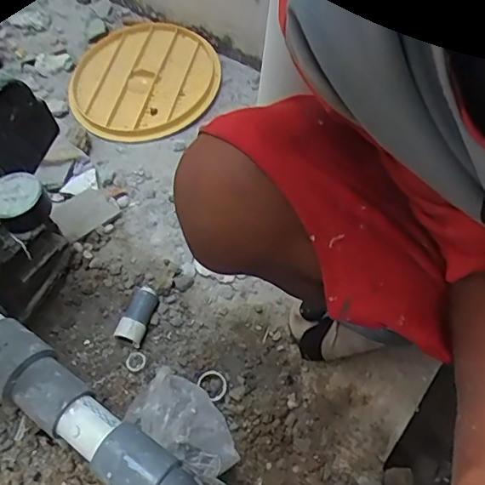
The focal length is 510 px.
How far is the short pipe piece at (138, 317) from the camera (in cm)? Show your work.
Endpoints: (151, 288), (126, 340)
Real size ≈ 7.1 cm
Size in the image = sqrt((151 - 126)^2 + (340 - 288)^2) = 58 px
Depth = focal length * real size / size in the image = 510 * 7.1 / 58 = 62.4 cm
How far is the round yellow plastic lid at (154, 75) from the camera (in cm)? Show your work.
Endpoints: (68, 83), (221, 83)
Real size ≈ 26.0 cm
Size in the image = 221 - 68 = 153 px
Depth = focal length * real size / size in the image = 510 * 26.0 / 153 = 86.7 cm
